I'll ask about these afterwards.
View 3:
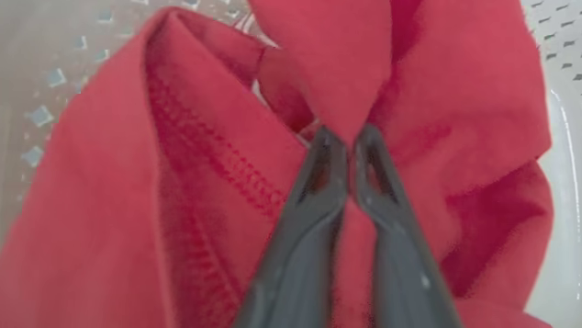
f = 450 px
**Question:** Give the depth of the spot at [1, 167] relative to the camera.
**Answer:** about 15.7 cm

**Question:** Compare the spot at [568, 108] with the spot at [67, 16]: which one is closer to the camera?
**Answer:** the spot at [67, 16]

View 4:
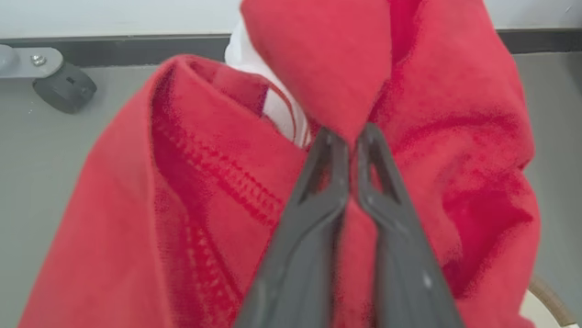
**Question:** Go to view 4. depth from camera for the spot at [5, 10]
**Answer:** about 54.1 cm

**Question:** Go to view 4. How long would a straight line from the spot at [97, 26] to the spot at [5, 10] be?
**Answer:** about 9.9 cm

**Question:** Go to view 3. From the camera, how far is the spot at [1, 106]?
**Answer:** about 15.5 cm

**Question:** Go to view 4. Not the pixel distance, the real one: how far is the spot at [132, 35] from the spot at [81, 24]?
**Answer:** about 5.9 cm

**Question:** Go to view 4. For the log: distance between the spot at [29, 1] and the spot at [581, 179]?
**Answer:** about 71.0 cm

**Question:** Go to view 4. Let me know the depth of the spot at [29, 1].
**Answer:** about 53.2 cm

